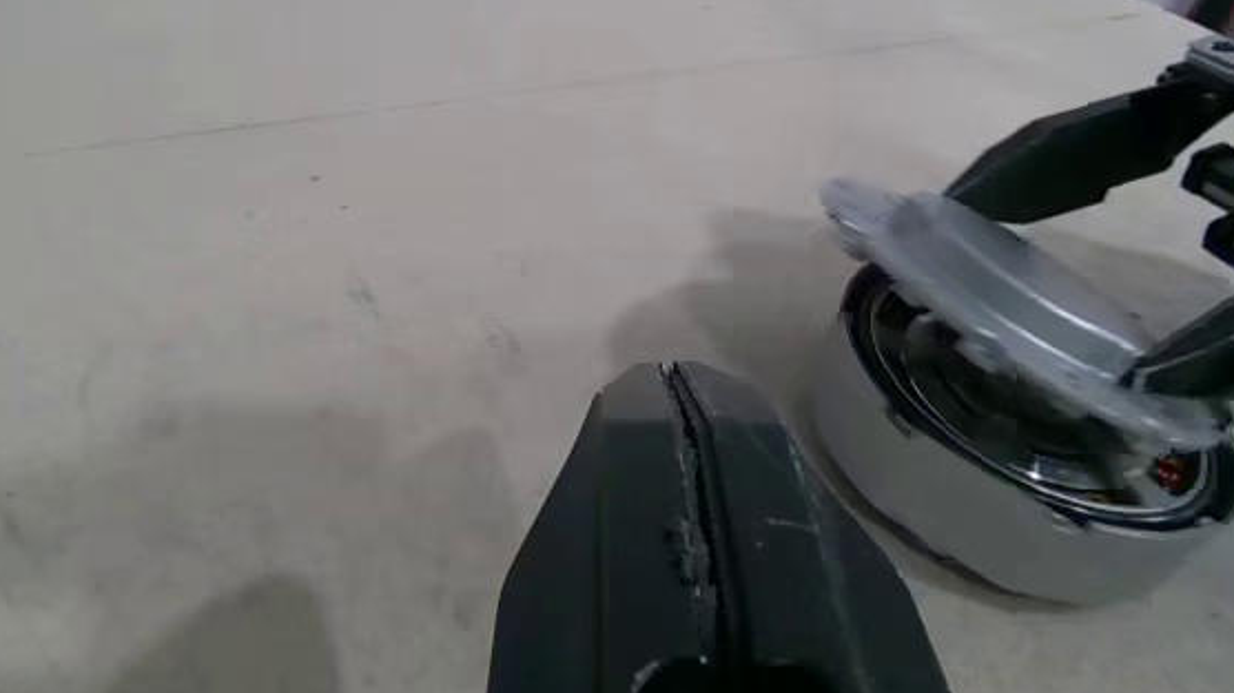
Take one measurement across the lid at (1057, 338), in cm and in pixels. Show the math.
Actual size: about 9.4 cm
Endpoints: (829, 182), (1211, 444)
Size in the image = sqrt((1211 - 829)^2 + (444 - 182)^2) = 463 px
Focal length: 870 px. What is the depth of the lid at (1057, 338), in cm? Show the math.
Depth = focal length * actual size / size in the image = 870 * 9.4 / 463 = 17.7 cm
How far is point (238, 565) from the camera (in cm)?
14.9
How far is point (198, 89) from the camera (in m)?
0.271
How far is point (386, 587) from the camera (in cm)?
15.2
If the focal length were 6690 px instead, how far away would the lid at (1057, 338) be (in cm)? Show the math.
Depth = focal length * actual size / size in the image = 6690 * 9.4 / 463 = 135.8 cm
